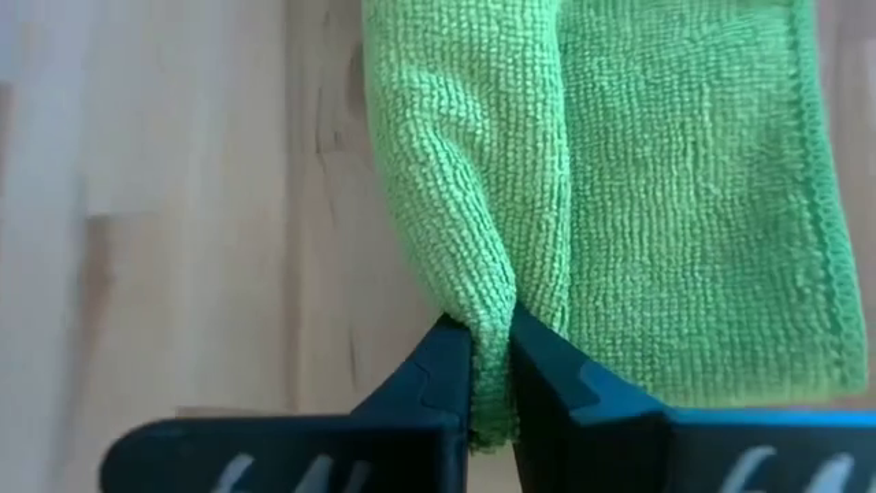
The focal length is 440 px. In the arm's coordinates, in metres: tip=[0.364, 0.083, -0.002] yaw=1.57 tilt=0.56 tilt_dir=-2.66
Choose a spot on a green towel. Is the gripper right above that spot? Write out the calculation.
Green towel: at (600, 136)
Going straight down, the gripper lands at: (495, 322)
Error right in the image ≈ 0.029 m
Error up in the image ≈ 0.048 m
Image right, in the arm's axes = (cos(yaw), sin(yaw)) = (cos(1.57), sin(1.57)) = (0.001, 1.000)
Image up, in the arm's axes = (-sin(yaw), cos(yaw)) = (-1.000, 0.001)
Move = error right * image right + error up * image up = 0.029 * (0.001, 1.000) + 0.048 * (-1.000, 0.001) = (-0.048, 0.029) m
Goal = tip + move = (0.364, 0.083) + (-0.048, 0.029) = (0.316, 0.112) m
Length of the move = sqrt((-0.048)^2 + 0.029^2) = 0.056 m
Lined up (within 0.02 m)? 0.056 >= 0.02, so no
